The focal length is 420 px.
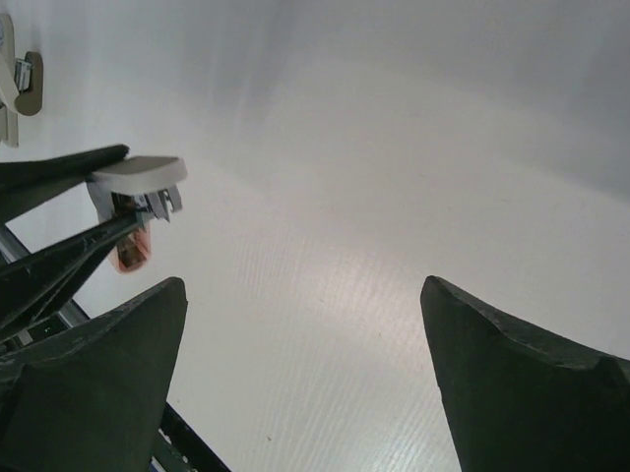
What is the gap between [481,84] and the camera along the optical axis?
0.623 ft

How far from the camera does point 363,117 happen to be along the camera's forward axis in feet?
0.750

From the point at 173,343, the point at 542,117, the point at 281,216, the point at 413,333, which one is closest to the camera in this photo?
the point at 173,343

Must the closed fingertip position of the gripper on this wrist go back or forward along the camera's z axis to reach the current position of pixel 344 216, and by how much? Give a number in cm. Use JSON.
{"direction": "forward", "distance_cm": 9.8}

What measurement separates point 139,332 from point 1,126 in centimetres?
54.9

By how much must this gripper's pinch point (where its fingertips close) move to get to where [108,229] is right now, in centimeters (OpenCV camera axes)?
(-8.6, -2.0, 3.5)

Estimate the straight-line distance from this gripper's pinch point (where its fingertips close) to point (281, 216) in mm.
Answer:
132

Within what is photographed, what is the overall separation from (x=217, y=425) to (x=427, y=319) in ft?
0.957

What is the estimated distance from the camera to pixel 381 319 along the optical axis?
24.5 cm

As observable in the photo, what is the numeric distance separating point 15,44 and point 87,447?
22.18 inches

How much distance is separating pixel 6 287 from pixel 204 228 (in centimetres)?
18.0

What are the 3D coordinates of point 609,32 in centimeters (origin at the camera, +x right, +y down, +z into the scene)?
(11.1, -7.7, 16.0)

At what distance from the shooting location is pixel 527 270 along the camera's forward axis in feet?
0.632

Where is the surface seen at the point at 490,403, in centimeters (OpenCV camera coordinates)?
(3.9, 3.8, 9.5)

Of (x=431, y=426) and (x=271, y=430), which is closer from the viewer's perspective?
(x=431, y=426)

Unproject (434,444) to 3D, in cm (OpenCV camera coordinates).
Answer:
(6.7, 11.8, 23.8)

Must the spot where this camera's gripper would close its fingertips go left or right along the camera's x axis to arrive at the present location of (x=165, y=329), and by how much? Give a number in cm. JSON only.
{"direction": "left", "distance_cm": 4.0}

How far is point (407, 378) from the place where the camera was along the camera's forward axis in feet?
0.792

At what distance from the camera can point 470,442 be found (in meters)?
0.107

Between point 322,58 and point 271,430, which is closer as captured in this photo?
point 322,58

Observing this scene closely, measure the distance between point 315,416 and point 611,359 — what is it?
0.243 meters

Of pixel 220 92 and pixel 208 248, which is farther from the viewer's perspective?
pixel 208 248

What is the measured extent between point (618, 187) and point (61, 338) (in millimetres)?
195

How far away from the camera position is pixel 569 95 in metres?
0.171

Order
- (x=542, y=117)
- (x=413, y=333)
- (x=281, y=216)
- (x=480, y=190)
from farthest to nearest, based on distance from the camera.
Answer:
(x=281, y=216), (x=413, y=333), (x=480, y=190), (x=542, y=117)

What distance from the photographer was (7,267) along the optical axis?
0.155 metres

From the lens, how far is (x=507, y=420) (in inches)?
3.44
